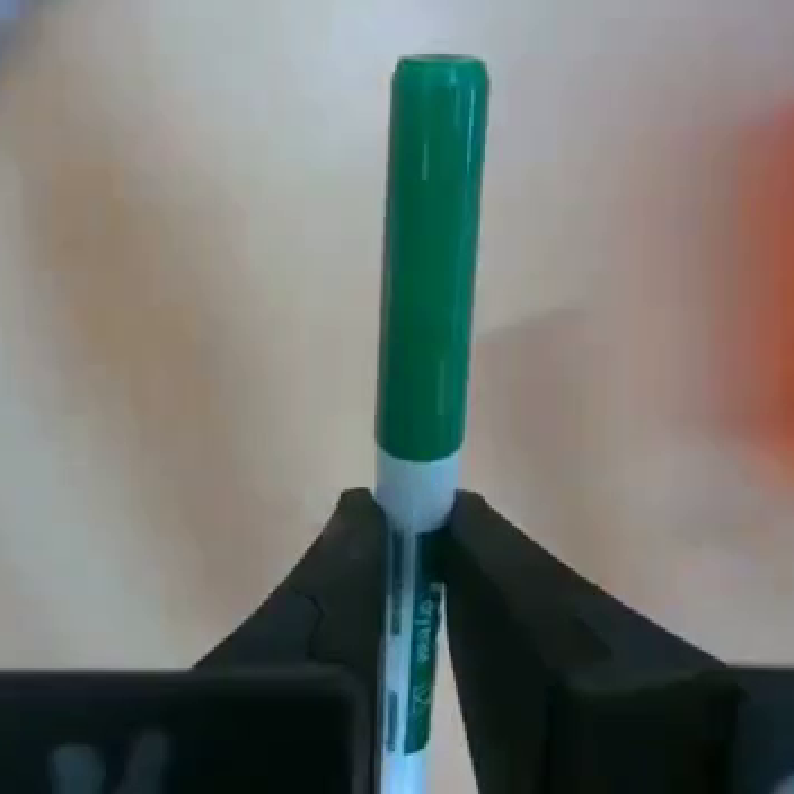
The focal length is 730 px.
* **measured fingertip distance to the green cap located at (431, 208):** 49 mm
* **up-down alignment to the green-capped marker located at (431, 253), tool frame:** up: 42 mm
